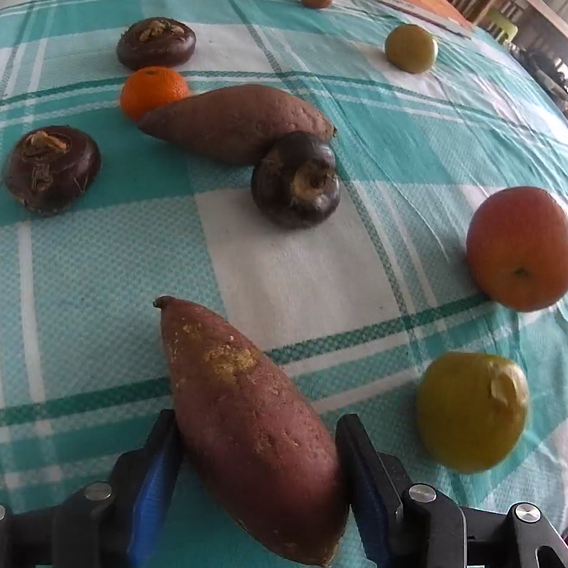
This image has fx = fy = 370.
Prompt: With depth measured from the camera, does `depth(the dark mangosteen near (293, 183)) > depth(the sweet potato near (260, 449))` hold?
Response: Yes.

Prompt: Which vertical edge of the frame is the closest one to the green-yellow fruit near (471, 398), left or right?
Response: Right.

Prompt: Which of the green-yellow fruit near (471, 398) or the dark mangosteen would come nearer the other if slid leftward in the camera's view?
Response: The green-yellow fruit.

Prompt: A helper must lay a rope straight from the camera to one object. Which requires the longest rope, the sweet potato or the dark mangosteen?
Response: The dark mangosteen.

